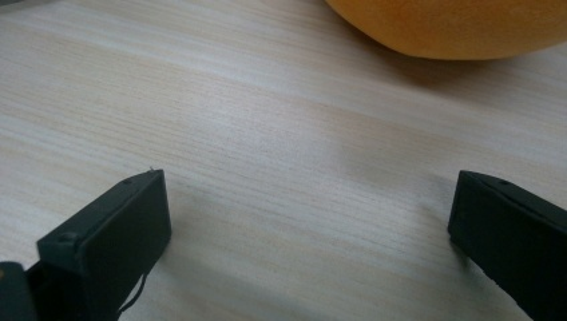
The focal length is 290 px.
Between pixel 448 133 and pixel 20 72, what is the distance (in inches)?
7.31

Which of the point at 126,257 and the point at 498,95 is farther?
the point at 498,95

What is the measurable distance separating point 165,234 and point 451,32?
0.104 meters

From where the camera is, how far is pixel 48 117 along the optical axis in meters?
0.119

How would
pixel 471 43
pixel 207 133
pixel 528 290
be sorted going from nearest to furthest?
pixel 528 290 < pixel 471 43 < pixel 207 133

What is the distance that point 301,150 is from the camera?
112mm

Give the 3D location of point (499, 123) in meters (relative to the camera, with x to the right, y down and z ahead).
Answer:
(0.088, -0.015, 0.118)

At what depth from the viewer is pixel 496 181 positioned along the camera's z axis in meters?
0.074

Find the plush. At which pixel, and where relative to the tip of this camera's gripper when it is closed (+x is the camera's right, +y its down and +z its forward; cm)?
[455, 26], offset (4.3, -4.7, -2.6)

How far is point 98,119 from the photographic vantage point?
0.118m

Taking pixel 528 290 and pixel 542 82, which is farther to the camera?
pixel 542 82

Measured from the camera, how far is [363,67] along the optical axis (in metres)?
0.130

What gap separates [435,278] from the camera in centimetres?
9.3

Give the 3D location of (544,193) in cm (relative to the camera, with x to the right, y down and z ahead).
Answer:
(9.5, 1.2, 10.5)

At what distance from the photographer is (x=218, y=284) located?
0.302ft

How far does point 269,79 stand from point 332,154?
0.044m

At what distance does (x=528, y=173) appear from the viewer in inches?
4.26

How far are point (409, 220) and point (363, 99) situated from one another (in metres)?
0.052
